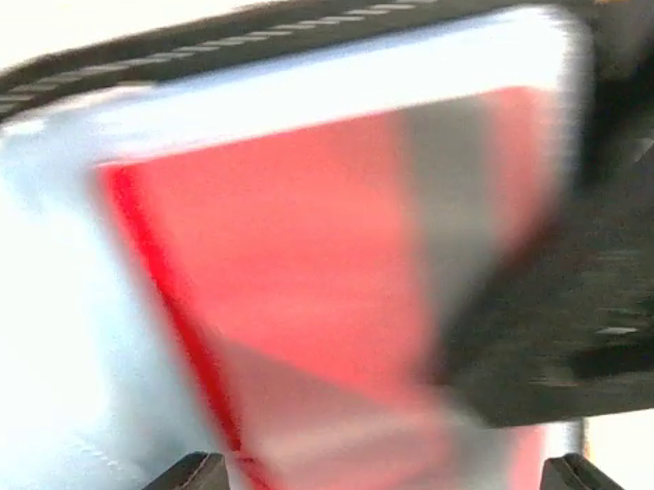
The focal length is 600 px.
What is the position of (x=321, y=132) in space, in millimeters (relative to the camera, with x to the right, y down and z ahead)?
(0, -13, 69)

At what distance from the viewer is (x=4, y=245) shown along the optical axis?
0.073 metres

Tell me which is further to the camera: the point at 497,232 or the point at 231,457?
the point at 231,457

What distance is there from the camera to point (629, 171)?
66mm

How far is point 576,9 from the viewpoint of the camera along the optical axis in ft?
0.221

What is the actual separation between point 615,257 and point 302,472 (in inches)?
2.51

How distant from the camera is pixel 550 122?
6.8 centimetres

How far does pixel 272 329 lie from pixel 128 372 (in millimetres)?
22

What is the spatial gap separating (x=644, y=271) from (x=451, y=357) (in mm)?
29

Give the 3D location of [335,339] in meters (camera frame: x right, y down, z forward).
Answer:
(0.001, 0.013, 0.086)

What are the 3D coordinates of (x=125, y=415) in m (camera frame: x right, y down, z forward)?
(-0.029, 0.025, 0.089)

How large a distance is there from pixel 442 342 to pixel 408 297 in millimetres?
10

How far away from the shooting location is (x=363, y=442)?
0.098 metres

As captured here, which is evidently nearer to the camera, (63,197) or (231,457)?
(63,197)

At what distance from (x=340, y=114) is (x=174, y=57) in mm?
21

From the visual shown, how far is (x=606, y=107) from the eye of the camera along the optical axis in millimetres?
78

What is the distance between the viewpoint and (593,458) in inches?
12.75

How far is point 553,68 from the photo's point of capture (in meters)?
0.065

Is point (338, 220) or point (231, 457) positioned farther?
point (231, 457)

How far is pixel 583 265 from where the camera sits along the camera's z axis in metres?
0.069

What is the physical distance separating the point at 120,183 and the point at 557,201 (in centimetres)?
5.3
